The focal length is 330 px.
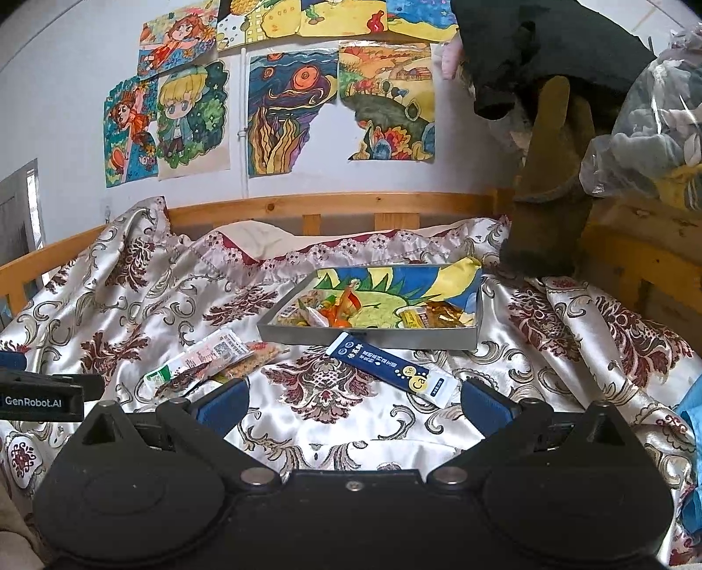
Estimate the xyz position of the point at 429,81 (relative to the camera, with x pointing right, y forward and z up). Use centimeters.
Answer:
(20.5, 74.7, 61.6)

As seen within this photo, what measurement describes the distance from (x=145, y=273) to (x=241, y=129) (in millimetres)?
485

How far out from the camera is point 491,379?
0.400 metres

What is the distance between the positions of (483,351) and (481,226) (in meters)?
0.326

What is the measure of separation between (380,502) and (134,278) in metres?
0.772

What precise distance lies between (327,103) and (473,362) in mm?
759

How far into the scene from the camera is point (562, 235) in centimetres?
44.5

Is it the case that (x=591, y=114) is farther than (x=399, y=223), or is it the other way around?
(x=399, y=223)

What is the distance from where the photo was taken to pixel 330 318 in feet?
1.717

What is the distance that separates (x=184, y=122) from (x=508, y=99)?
0.882 m

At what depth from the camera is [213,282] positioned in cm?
71.9

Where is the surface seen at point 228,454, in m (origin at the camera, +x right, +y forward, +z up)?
(-0.027, 0.062, -0.033)

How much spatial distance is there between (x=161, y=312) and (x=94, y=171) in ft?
2.703

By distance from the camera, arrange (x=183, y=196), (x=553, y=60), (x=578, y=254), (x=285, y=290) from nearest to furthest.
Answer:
(x=553, y=60)
(x=578, y=254)
(x=285, y=290)
(x=183, y=196)

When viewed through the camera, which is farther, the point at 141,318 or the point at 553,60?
the point at 141,318

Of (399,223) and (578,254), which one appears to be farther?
(399,223)

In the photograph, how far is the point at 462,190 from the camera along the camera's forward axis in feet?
2.825

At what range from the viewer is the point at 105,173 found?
839 mm

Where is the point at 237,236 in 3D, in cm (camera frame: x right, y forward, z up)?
(-30.1, 79.0, 16.9)

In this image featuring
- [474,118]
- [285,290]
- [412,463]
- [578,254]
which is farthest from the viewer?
[474,118]

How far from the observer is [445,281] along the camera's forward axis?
0.624m

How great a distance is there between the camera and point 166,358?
0.452m

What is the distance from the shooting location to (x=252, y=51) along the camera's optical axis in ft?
2.332
